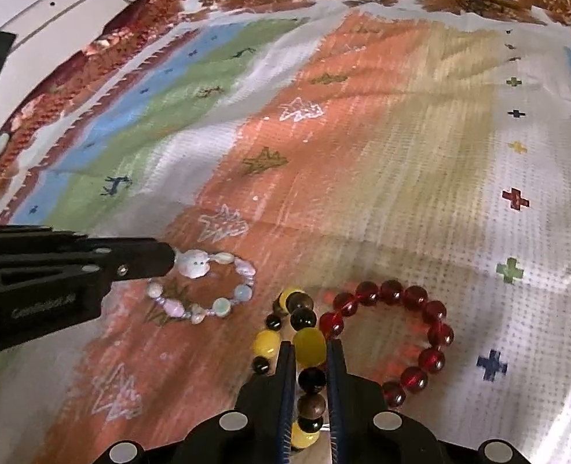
how far away is the point at x=40, y=320 from the camera in this shot
Give it in m. Answer: about 0.087 metres
Work out which of the point at x=101, y=157 and the point at x=505, y=449 is closer to the camera. Answer: the point at x=505, y=449
need distance the point at x=60, y=219 to the point at x=460, y=324
Give it in m. Answer: about 0.367 metres
Does the point at x=536, y=92 fall at a range of less than 0.42 metres from the camera? Answer: yes
